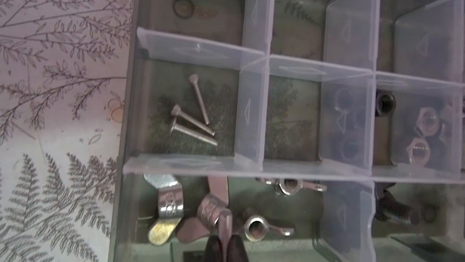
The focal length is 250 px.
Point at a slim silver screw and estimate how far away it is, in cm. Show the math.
Location: (177, 112)
Endpoints: (172, 108), (215, 134)
Span in the image = √((215 − 172)² + (134 − 108)²) = 50 px
Real span ≈ 3.4 cm
Depth = focal length × real span / span in the image = 250 × 3.4 / 50 = 17.0 cm
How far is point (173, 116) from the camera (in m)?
0.18
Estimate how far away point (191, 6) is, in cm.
18.8
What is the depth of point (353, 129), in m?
0.17
